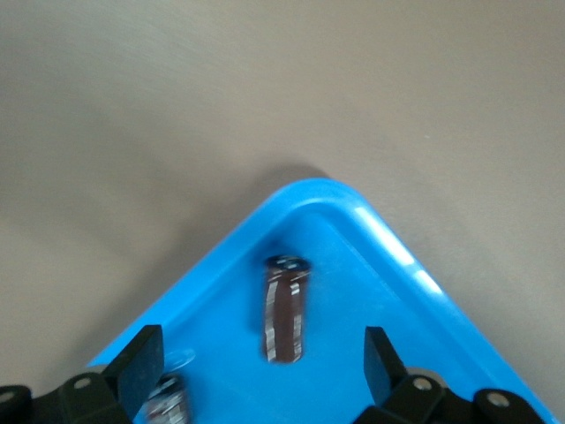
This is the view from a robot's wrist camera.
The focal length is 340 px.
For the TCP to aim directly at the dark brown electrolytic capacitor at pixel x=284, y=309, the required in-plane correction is 1 centimetre to the right and 1 centimetre up.
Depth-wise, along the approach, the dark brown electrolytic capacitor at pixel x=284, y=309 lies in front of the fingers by 3 centimetres.
